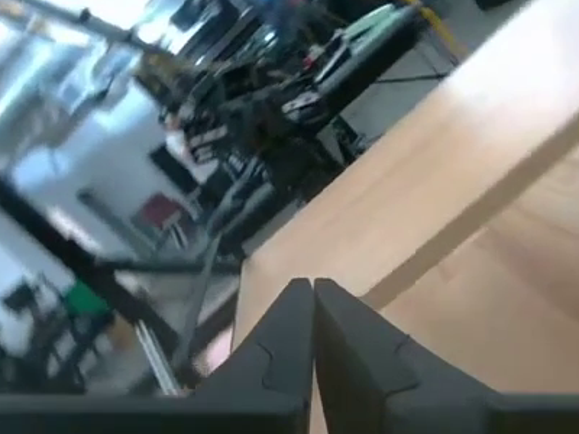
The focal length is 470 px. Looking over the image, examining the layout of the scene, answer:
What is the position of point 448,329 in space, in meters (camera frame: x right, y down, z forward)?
(0.132, 0.093, 0.395)

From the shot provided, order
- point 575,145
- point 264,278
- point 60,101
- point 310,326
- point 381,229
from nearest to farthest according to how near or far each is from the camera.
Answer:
point 310,326
point 575,145
point 381,229
point 264,278
point 60,101

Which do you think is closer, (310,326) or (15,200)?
(310,326)

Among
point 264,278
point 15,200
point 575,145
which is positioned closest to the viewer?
point 575,145

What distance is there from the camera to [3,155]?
529.6cm

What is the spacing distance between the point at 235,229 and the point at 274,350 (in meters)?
1.085

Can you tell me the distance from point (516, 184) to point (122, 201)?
5.936 m

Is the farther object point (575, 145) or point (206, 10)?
point (206, 10)

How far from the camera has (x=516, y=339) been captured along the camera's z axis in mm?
332

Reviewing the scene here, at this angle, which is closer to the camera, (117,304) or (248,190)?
(117,304)

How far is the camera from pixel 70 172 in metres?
5.511

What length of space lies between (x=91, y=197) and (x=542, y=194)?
5.851 m

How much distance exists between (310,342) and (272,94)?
580 mm

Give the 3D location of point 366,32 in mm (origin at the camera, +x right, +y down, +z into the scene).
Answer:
(176, -420, 1071)

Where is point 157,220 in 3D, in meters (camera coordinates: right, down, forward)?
(-1.663, 0.047, 5.860)

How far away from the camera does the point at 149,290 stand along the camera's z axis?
0.812m

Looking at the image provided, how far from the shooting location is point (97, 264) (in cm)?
77.3

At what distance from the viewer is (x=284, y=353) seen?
0.069 meters

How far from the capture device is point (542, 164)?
8.04 inches

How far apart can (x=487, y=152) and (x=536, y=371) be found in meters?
0.158

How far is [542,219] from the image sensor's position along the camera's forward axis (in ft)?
1.338

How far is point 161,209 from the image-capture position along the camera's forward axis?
230.16 inches

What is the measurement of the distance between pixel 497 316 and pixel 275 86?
409 mm
